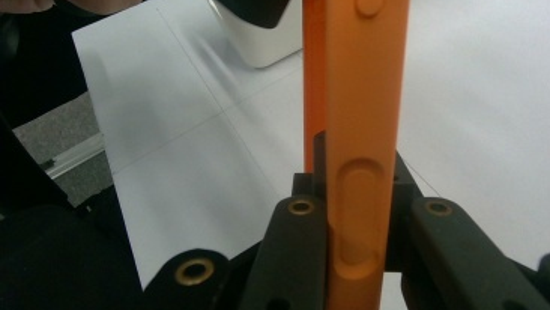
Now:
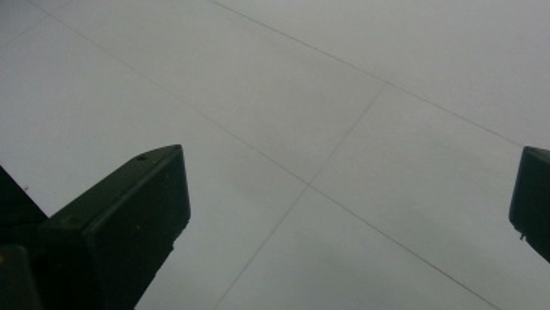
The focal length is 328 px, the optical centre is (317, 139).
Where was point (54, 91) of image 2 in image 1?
[209, 216]
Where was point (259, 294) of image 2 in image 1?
out of view
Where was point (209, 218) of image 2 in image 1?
out of view
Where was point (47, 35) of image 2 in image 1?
[216, 138]
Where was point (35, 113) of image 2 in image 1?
[186, 240]
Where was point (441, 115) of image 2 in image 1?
out of view
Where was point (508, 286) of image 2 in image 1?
out of view
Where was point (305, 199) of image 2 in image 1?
out of view
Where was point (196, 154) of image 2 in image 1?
out of view
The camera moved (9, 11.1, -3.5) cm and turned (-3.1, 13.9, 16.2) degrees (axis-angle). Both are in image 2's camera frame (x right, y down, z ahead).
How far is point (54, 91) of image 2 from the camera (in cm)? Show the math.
In image 1: (209, 216)
Lens distortion: small
With the camera's turn undone = (209, 216) rotated by (3.1, -13.9, -16.2) degrees = (142, 246)
Parallax in y = 246 − 91 = 155 px
Pixels from centre = 246 − 139 = 107 px
Depth = (focal length × move down − pixels from centre × move ahead) / parallax = (328 × 11.1 − 107 × (-3.5)) / 155 = (3640.8 − (-374.5)) / 155 = 4015.3 / 155 = 25.9 cm
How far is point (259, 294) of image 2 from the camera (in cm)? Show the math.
In image 1: out of view, so can't triangulate
Estimated depth ≈ 17.3 cm
